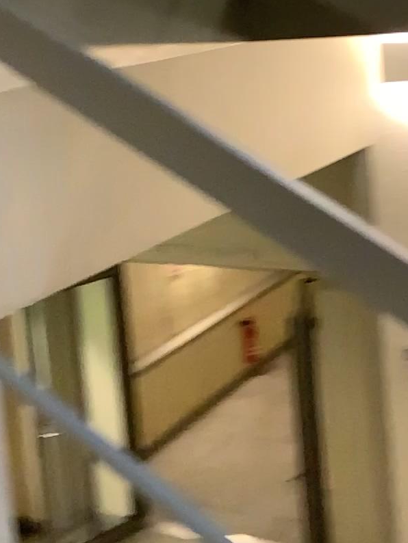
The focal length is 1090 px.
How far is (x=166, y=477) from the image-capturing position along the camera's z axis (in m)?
1.63

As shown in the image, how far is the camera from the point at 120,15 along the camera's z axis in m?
3.61

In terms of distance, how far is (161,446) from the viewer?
169 centimetres

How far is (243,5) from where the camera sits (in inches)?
166

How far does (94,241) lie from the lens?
4279mm

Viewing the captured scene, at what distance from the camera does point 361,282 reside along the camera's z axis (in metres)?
1.34

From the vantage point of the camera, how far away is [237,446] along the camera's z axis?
64.6 inches

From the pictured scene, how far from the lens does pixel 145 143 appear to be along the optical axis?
54.8 inches

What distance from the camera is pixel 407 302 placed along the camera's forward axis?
4.40ft
